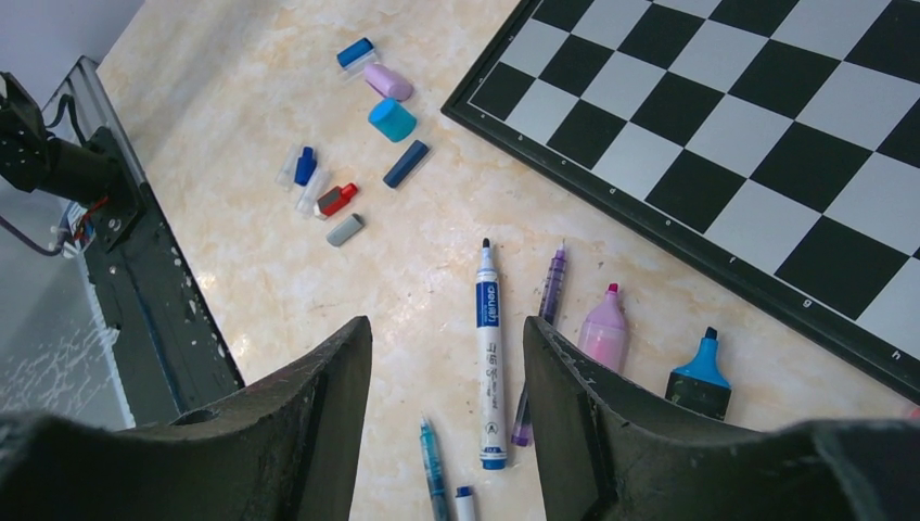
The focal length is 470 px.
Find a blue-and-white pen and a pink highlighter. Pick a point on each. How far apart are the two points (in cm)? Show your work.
Blue-and-white pen: pixel (493, 436), depth ≈ 26.4 cm
Pink highlighter: pixel (602, 342), depth ≈ 25.1 cm
Gap in the image plane ≈ 8.0 cm
Depth gap = 26.4 − 25.1 = 1.3 cm
Distance = √(gap in the image plane² + depth gap²) = √(8.0² + 1.3²) = 8.1 cm
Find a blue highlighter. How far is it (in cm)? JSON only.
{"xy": [698, 391], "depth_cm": 22.3}
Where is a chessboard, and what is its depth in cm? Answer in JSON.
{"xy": [717, 114], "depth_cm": 24.7}
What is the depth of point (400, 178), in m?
0.358
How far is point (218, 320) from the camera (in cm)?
41.8
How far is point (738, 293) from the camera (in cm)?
22.4
